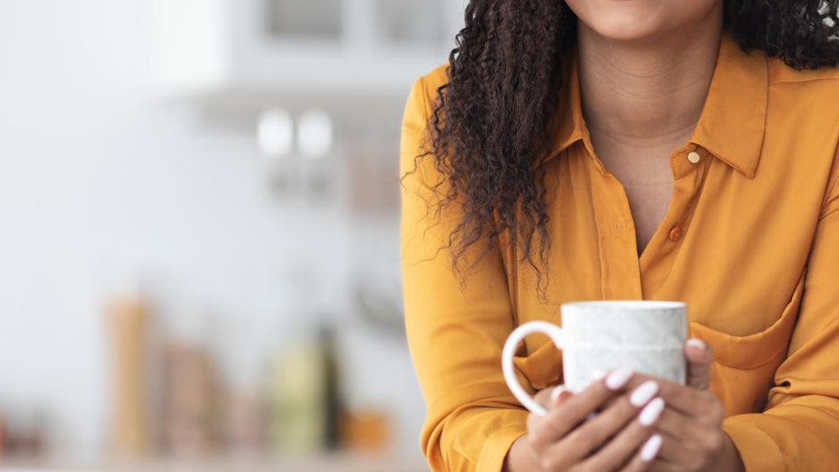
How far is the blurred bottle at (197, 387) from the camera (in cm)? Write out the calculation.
Endpoints: (193, 336), (192, 456)
Real span ≈ 25.2 cm
Span in the image = sqrt((193 - 192)^2 + (456 - 336)^2) = 120 px
Focal length ≈ 1520 px
Depth = focal length * real span / span in the image = 1520 * 25.2 / 120 = 319.2 cm
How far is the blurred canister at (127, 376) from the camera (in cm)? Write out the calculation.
Endpoints: (129, 294), (131, 458)
Real span ≈ 33.9 cm
Span in the image = sqrt((131 - 129)^2 + (458 - 294)^2) = 164 px
Depth = focal length * real span / span in the image = 1520 * 33.9 / 164 = 314.2 cm
